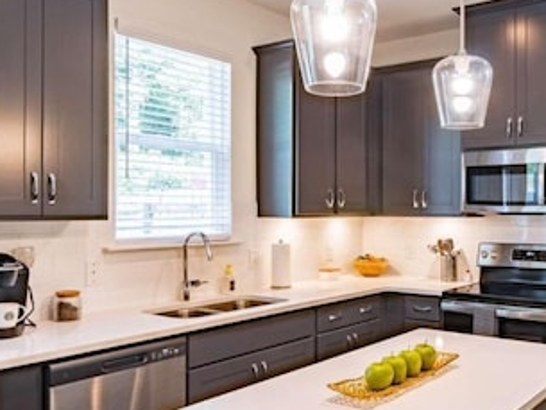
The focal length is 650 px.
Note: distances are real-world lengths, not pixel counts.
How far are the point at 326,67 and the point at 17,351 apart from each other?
1608mm

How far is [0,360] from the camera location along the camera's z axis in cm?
241

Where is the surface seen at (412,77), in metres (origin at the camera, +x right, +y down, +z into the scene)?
(1.00, -0.90, 4.64)

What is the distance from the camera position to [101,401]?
2.70 m

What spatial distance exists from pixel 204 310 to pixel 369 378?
2011mm

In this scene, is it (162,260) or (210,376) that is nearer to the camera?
(210,376)

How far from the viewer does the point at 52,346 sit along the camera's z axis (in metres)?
2.62

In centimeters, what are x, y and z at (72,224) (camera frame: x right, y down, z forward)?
(-96, 11, 341)

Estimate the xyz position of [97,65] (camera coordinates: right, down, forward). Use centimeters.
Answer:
(-77, -62, 323)

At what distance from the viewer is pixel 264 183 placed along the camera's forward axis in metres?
4.37

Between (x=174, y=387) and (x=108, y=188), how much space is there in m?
1.06

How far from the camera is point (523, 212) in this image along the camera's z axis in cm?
397

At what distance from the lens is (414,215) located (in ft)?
15.2

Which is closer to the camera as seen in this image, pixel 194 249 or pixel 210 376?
pixel 210 376

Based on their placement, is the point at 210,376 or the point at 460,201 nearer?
the point at 210,376

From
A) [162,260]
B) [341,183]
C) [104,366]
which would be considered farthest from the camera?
[341,183]

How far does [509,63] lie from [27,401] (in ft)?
10.7

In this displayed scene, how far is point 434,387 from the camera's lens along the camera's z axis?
1860mm

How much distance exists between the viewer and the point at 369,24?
5.64 ft

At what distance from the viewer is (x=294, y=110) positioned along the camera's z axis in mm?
4217

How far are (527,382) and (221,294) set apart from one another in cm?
247

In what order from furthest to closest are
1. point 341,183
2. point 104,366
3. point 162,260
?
point 341,183, point 162,260, point 104,366

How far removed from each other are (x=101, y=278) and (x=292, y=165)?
4.52 ft
